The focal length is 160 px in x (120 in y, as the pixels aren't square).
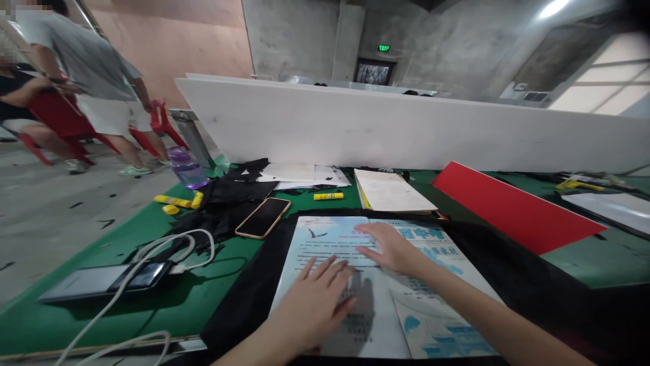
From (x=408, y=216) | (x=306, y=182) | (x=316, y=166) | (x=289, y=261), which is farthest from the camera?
(x=316, y=166)

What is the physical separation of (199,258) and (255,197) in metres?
0.230

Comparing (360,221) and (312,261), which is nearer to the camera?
(312,261)

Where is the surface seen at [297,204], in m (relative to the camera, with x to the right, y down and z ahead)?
(-0.105, 0.092, 0.499)

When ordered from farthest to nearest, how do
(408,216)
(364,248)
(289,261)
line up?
(408,216), (289,261), (364,248)

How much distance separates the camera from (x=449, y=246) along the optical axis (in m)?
0.389

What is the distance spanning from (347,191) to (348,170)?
22.0cm

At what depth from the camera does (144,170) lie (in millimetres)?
1757

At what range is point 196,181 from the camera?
0.531 meters

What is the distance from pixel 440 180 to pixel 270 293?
73.6 centimetres

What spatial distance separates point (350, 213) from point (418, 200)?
259 mm

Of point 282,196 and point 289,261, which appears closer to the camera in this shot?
point 289,261

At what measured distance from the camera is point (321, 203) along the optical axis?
1.694 ft

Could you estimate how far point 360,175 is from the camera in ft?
2.217

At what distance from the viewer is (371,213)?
0.471m

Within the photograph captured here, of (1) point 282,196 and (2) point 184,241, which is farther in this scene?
(1) point 282,196

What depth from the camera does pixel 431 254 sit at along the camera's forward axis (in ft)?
1.195

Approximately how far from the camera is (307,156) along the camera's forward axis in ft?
2.337

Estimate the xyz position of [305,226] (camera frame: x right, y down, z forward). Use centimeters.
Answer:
(-6.5, 15.4, 41.6)

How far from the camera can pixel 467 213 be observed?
0.549 meters

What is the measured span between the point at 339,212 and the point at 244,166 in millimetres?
510

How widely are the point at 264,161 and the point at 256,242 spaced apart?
48.9cm

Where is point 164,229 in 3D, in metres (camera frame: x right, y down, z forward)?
(-0.404, 0.149, 0.382)
